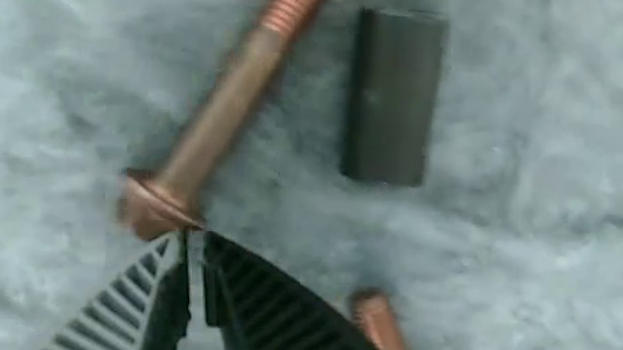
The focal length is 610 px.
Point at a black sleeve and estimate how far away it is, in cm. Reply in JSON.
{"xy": [392, 96], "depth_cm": 12.9}
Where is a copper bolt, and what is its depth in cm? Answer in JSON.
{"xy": [237, 83], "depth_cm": 12.9}
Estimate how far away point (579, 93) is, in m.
0.144
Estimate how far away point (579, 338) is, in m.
0.154
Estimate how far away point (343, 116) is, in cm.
13.9
